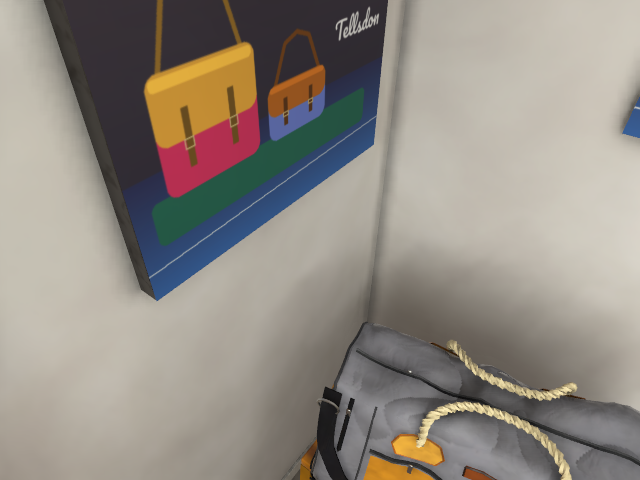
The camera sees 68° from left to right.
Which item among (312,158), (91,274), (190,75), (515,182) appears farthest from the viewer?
(515,182)

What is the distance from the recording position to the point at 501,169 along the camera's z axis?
1.116 meters

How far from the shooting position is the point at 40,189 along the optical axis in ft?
1.823

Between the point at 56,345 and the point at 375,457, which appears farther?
the point at 375,457

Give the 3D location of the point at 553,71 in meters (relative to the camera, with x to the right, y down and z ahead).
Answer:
(0.464, -0.335, 0.939)

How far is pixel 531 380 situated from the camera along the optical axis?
140.6 centimetres

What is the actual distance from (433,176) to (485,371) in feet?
1.897

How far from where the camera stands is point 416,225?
4.489ft

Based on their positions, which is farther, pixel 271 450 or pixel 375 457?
pixel 271 450

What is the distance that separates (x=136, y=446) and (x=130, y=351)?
0.818ft

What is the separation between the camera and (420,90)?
113.9 centimetres

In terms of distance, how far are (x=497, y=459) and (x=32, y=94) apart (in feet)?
2.589

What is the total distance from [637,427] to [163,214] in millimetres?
792

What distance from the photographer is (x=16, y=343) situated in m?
0.613

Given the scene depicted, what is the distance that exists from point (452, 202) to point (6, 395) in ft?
3.392

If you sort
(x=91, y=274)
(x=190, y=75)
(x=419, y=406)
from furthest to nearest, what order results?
(x=419, y=406)
(x=91, y=274)
(x=190, y=75)

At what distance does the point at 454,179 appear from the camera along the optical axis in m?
1.209

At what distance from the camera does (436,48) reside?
3.481 feet

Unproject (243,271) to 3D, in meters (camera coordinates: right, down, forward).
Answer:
(-0.157, 0.065, 0.968)

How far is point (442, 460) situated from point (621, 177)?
670 mm

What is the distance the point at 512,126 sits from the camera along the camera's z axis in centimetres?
104.7

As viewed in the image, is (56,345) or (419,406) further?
(419,406)

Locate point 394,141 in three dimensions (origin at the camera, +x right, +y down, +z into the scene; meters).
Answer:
(0.199, -0.263, 1.263)
